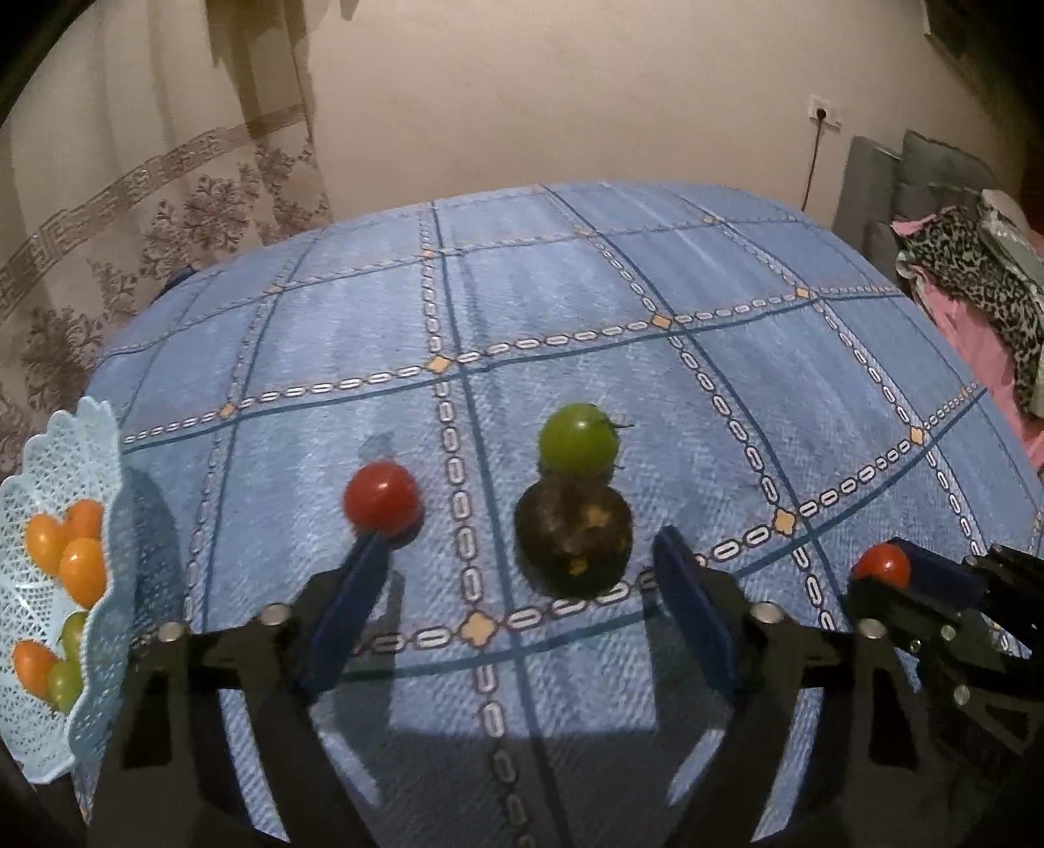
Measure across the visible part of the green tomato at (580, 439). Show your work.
Real size: about 2.9 cm
Edge pixels: (539, 434), (619, 445)
Apparent size = sqrt((619 - 539)^2 + (445 - 434)^2) = 81 px
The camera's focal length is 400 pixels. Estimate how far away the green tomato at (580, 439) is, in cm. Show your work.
Depth = focal length * real size / apparent size = 400 * 2.9 / 81 = 14.3 cm
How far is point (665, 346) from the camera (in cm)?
20.2
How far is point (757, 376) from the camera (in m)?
0.186
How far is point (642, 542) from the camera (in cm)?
13.7
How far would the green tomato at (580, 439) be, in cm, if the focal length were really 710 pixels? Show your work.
Depth = focal length * real size / apparent size = 710 * 2.9 / 81 = 25.4 cm
